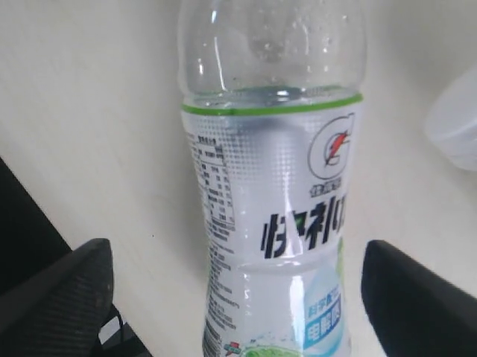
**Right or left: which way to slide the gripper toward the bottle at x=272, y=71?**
Right

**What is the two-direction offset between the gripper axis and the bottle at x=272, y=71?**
Right by 1.6 centimetres; up by 5.4 centimetres

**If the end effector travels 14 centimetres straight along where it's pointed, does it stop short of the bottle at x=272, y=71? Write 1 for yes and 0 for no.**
0

